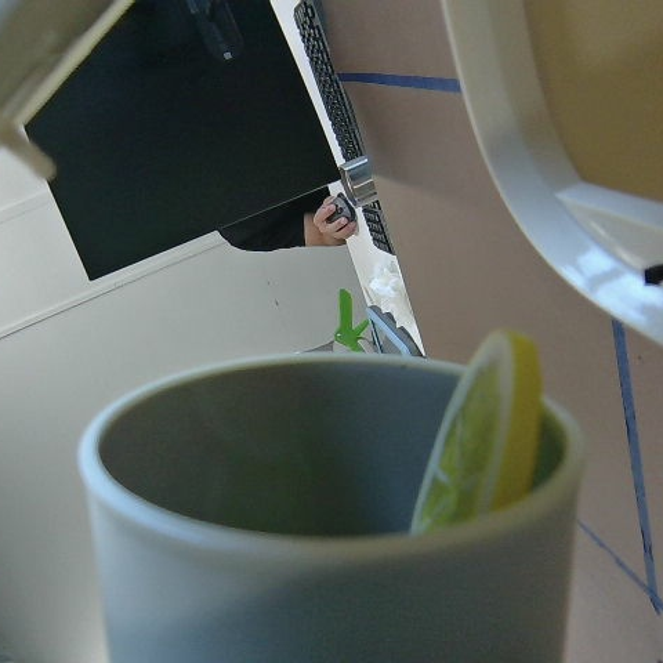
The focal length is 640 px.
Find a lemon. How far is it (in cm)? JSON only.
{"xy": [481, 466], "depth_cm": 12.0}
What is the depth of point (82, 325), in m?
2.71
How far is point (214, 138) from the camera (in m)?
0.74
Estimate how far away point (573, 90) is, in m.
0.16
